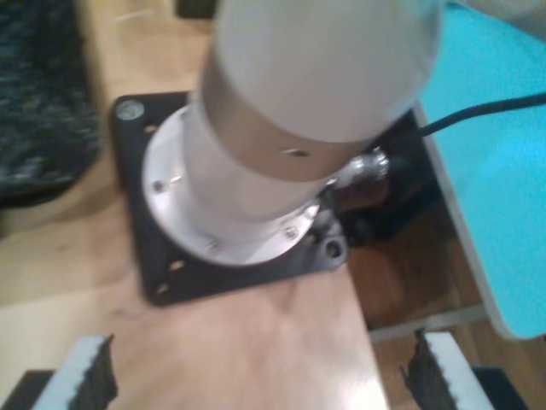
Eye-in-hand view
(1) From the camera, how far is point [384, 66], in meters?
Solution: 0.156
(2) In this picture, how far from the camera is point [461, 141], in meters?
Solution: 0.777
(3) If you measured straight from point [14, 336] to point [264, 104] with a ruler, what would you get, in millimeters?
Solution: 213
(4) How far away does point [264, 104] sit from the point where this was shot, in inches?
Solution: 7.2
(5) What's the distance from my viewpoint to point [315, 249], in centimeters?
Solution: 36.8
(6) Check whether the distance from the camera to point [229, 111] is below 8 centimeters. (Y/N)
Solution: N.
